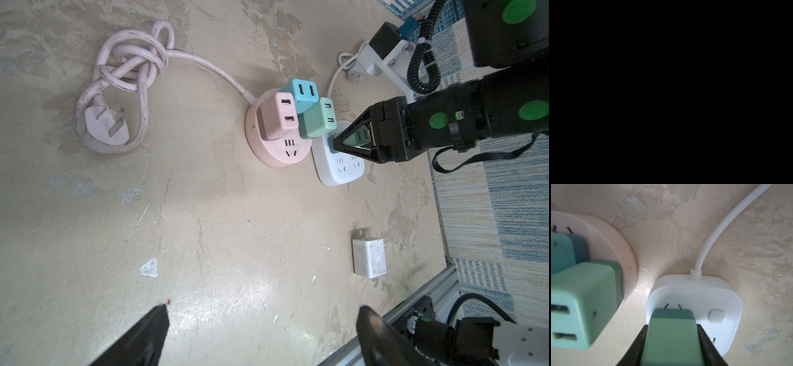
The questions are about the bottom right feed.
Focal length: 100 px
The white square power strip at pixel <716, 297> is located 5 cm from the end effector's fingertips.
